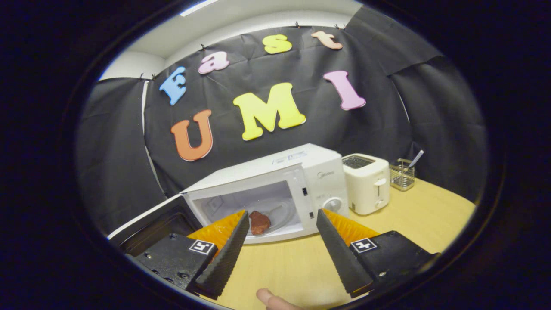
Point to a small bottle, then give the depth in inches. No small bottle in this image.
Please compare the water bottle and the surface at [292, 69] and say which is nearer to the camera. Not visible.
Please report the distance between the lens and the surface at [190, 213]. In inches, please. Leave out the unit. 12.4
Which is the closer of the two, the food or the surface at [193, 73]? food
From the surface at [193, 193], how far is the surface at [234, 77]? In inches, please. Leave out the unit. 30.4
